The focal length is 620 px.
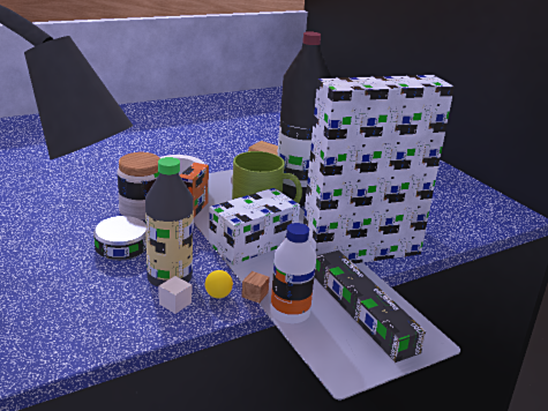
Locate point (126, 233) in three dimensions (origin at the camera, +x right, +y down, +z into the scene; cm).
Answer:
(-22.9, 4.4, 96.4)

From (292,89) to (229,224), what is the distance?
0.272 metres

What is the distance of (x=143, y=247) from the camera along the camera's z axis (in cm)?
97.2

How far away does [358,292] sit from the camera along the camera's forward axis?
859 mm

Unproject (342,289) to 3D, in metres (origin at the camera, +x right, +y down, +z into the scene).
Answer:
(0.097, 0.118, 0.882)

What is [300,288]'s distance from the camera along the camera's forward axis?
0.825 meters

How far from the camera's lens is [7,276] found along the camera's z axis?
0.907 meters

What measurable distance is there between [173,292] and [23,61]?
84.2cm

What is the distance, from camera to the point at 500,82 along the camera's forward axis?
1.206 metres

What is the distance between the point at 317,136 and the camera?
0.899 m

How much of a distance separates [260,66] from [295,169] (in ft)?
2.308

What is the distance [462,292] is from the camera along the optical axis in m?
1.418

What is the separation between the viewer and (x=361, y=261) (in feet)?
3.257

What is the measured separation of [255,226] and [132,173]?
0.233m

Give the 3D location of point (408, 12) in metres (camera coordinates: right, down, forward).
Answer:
(0.308, -0.440, 1.384)

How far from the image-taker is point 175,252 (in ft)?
2.886
